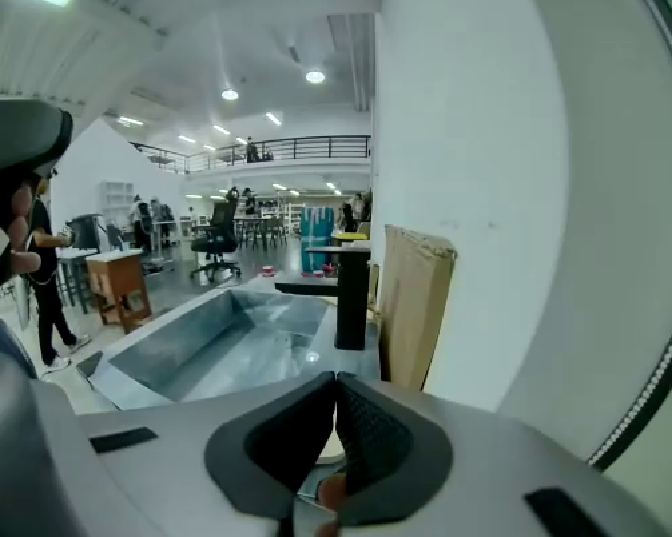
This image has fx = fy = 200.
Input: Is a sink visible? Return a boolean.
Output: True
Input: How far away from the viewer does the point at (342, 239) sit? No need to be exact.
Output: About 261 cm
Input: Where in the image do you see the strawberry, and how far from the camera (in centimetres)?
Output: The camera can't see the strawberry from here.
